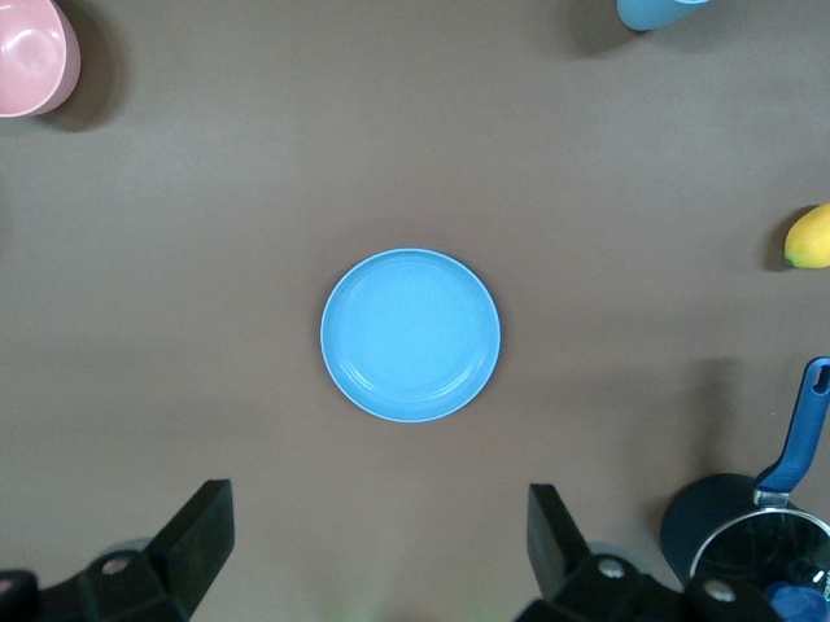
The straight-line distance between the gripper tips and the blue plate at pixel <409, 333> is 41.1 cm.
